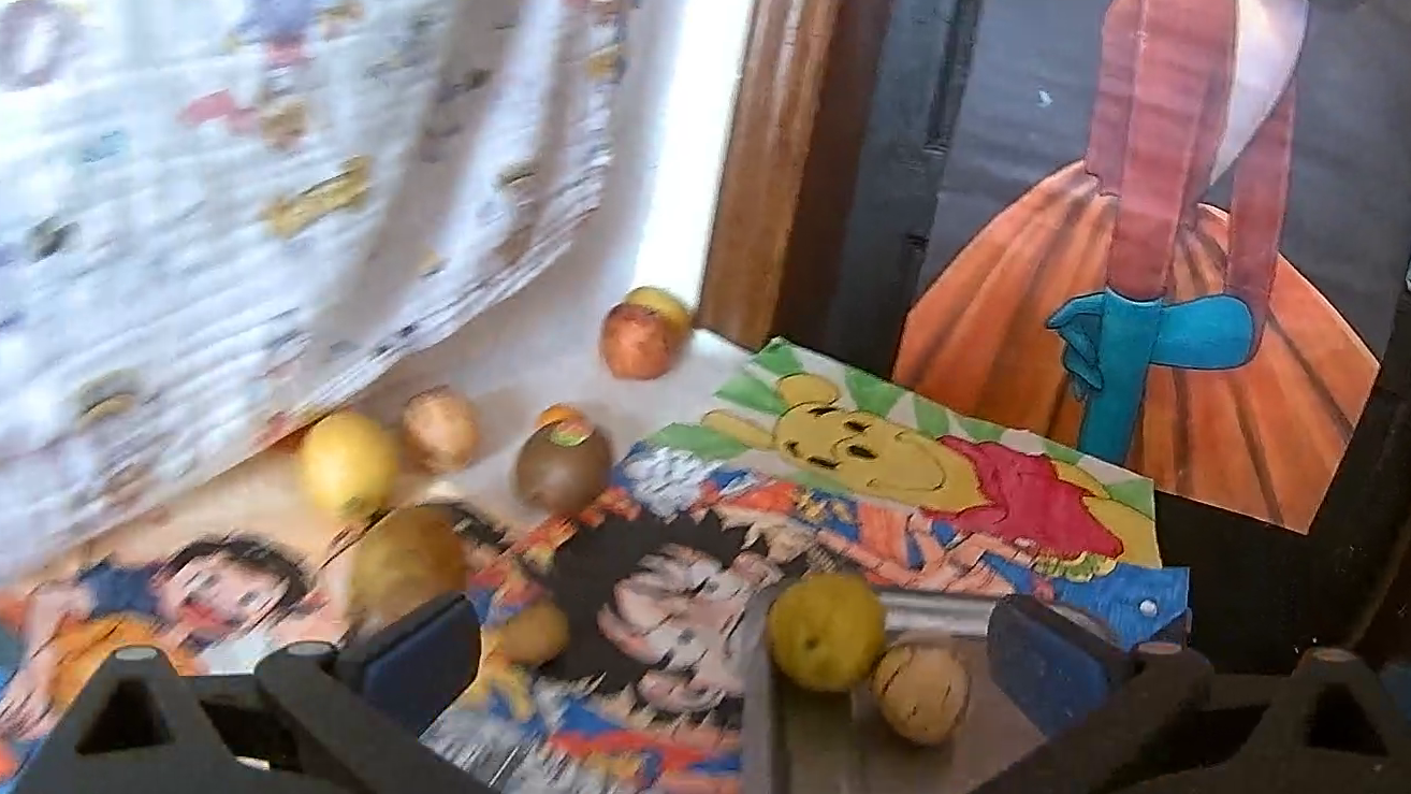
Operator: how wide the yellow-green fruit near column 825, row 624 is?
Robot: 0.052 m
